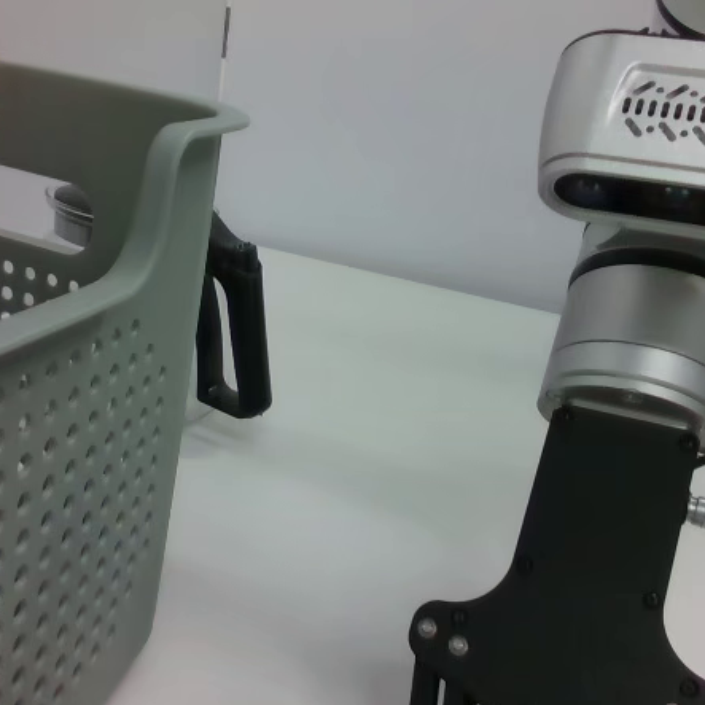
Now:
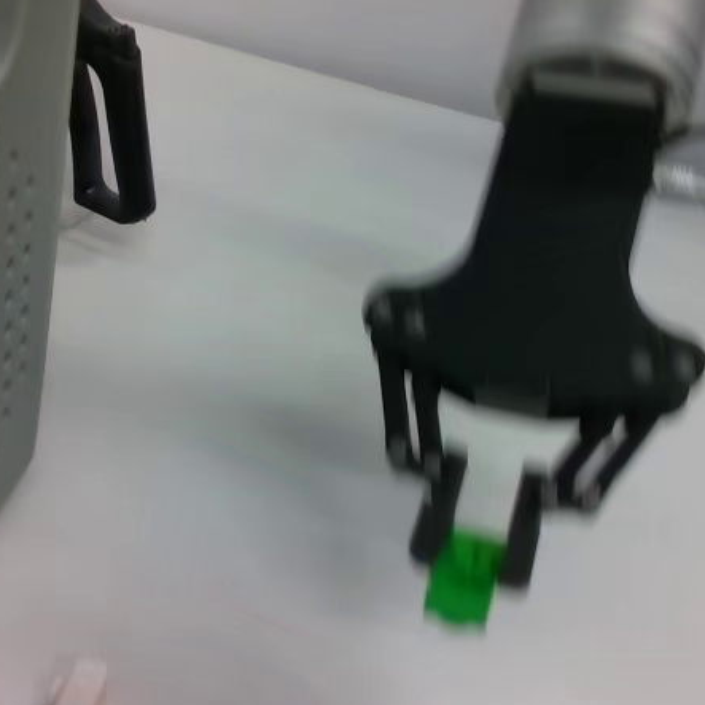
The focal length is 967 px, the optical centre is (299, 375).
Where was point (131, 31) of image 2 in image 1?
[253, 247]
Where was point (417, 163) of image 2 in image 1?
[524, 363]
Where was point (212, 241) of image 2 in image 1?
[324, 435]
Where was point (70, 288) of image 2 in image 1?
[190, 479]
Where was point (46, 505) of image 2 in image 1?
[160, 685]
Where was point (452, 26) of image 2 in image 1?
[554, 238]
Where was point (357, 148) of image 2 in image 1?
[464, 350]
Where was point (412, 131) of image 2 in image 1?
[518, 334]
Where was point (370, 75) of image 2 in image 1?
[475, 284]
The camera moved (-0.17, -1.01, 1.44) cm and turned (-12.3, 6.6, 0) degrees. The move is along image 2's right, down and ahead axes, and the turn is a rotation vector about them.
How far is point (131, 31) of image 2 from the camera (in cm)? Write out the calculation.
In image 1: (253, 247)
Lens distortion: small
Without the rotation = (253, 247) rotated by (12.3, -6.6, 0) degrees = (134, 23)
Shift in y = 23 - 31 = -8 px, too small to triangulate
Estimated depth ≈ 43.6 cm
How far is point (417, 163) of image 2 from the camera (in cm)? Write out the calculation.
In image 1: (524, 363)
Lens distortion: small
Without the rotation = (524, 363) rotated by (12.3, -6.6, 0) degrees = (413, 154)
Shift in y = 154 - 163 = -9 px, too small to triangulate
Estimated depth ≈ 68.5 cm
